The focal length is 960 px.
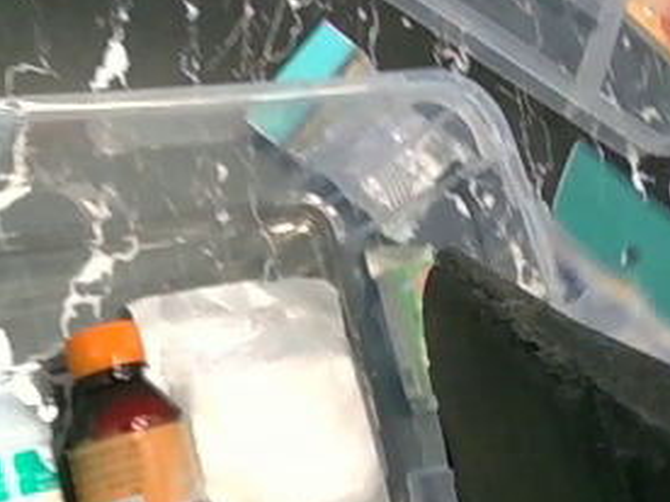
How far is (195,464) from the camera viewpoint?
34.2 cm

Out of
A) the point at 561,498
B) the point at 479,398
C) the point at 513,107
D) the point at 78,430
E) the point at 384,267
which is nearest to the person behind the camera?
the point at 561,498

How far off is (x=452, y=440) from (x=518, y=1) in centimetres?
45.3

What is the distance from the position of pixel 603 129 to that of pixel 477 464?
44.8cm

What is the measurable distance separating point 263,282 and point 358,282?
4.9 cm

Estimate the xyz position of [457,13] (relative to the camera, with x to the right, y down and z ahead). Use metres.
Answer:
(0.062, -0.122, 0.490)

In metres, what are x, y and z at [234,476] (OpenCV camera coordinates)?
(-0.039, 0.085, 0.368)

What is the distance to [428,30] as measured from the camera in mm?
512

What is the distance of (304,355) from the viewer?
0.41 meters

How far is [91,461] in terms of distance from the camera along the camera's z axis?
32.7 cm

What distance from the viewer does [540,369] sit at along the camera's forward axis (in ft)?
0.33

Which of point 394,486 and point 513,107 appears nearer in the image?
point 394,486

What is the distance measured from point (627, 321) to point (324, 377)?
0.19m

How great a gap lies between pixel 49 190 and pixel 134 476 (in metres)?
0.13

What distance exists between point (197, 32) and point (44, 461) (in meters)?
0.22

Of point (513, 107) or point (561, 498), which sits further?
point (513, 107)

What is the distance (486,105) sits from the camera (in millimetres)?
347

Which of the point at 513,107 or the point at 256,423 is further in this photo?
the point at 513,107

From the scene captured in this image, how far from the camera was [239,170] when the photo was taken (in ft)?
1.41

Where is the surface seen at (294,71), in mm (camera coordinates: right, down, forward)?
(-20, -87, 459)

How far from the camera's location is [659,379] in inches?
3.86

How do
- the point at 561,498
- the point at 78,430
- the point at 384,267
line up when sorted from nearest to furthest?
the point at 561,498 < the point at 78,430 < the point at 384,267

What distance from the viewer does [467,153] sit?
0.35 meters
